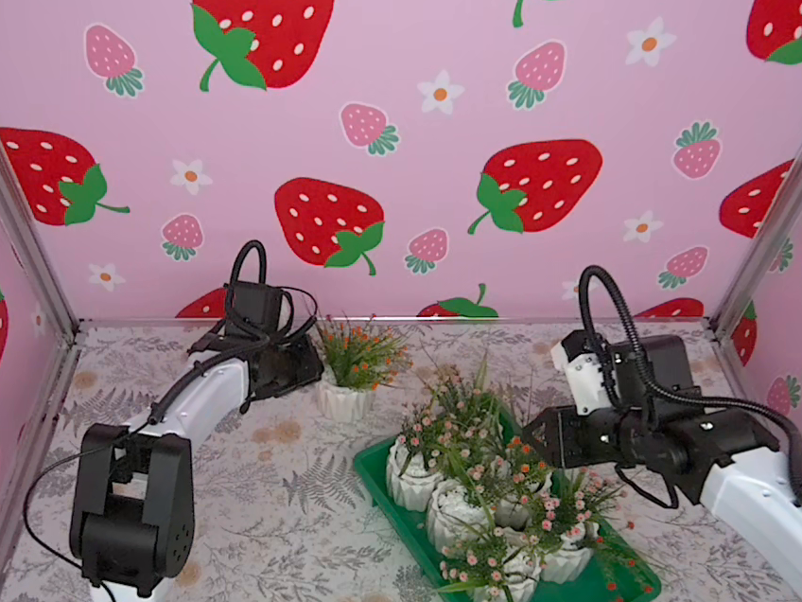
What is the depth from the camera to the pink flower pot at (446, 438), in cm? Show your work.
Edge pixels: (405, 505), (488, 371)
Actual size ≈ 22.3 cm
Size in the image = √((488 - 405)² + (505 - 371)²) = 158 px
Focal length ≈ 690 px
Distance = focal length · actual size / size in the image = 690 · 22.3 / 158 = 97.4 cm
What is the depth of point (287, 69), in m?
0.929
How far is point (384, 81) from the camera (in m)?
0.948
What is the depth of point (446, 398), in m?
0.959
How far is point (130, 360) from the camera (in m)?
1.186
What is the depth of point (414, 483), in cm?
94.2
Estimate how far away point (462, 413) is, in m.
0.938
